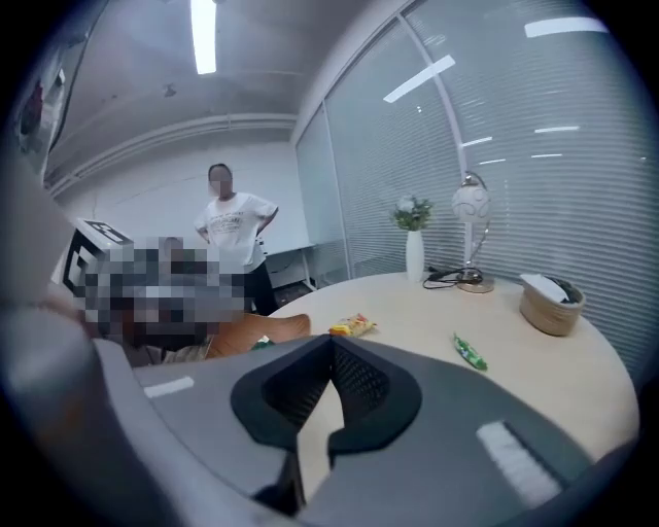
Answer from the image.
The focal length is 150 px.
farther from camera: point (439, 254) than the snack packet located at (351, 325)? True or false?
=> True.
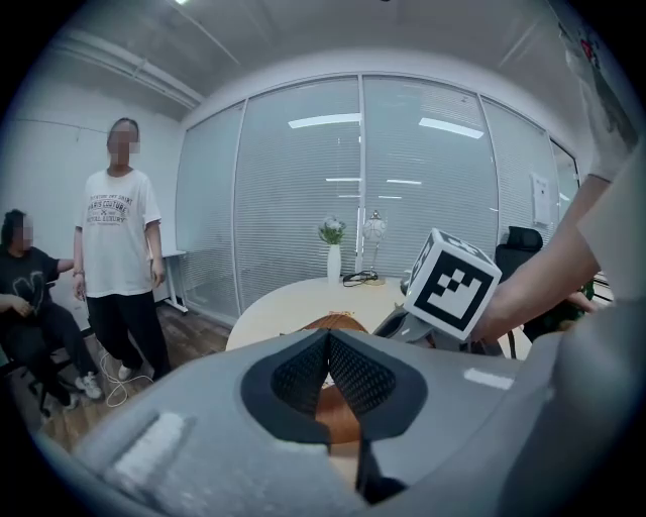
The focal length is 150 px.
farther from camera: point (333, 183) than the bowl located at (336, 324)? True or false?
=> True.
